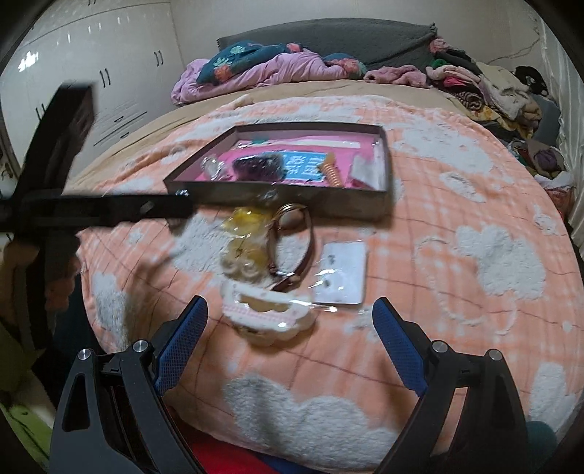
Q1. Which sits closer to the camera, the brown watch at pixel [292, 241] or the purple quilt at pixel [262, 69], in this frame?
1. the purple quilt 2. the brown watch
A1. 2

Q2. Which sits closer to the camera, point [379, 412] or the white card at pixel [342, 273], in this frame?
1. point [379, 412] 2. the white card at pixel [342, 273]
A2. 1

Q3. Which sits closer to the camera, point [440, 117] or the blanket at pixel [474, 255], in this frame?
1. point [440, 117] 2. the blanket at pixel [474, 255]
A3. 2

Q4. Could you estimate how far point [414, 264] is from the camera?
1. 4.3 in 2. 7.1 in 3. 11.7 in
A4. 2

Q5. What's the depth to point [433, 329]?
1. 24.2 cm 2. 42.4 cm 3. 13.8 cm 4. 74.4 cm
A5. 3

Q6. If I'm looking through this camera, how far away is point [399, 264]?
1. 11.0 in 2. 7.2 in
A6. 2

